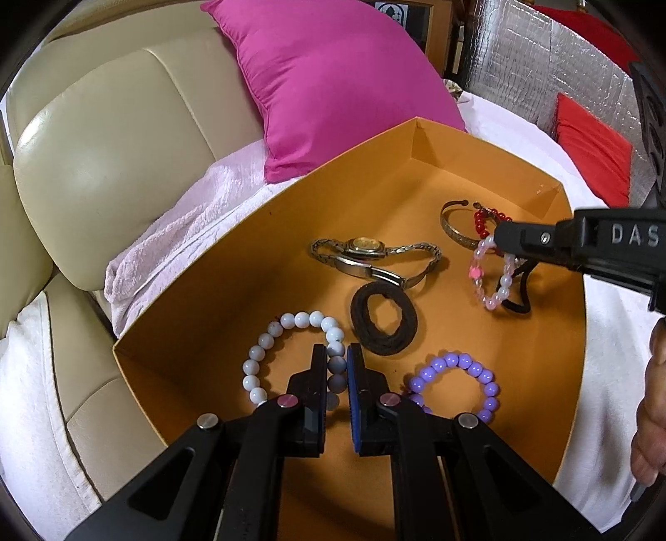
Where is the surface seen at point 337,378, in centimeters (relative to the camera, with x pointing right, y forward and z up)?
(0.3, 11.6, -4.4)

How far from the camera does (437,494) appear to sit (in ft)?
0.132

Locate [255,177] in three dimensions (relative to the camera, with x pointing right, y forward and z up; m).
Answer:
(-0.086, 0.258, 0.121)

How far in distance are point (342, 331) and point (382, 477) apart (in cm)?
8.5

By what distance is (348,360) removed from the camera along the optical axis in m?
0.109

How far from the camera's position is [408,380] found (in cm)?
13.4

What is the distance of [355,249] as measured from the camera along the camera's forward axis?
0.589 feet

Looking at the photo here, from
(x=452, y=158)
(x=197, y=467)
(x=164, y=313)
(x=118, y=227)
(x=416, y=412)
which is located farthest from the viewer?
(x=452, y=158)

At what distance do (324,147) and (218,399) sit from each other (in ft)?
0.808

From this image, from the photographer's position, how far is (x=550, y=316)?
0.154m

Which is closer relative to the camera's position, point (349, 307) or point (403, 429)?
point (403, 429)

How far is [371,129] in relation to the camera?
0.245m

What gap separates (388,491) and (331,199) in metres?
0.198

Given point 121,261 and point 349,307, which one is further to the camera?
point 121,261

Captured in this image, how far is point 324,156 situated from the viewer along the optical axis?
0.249 metres

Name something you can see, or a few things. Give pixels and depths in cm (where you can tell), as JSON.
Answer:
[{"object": "pink bead bracelet", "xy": [493, 275]}, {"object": "orange box", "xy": [258, 266], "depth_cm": 15.8}, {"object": "pale bead bracelet", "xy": [291, 358]}]

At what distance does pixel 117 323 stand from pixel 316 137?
28.2cm

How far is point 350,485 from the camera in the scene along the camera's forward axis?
0.103 m
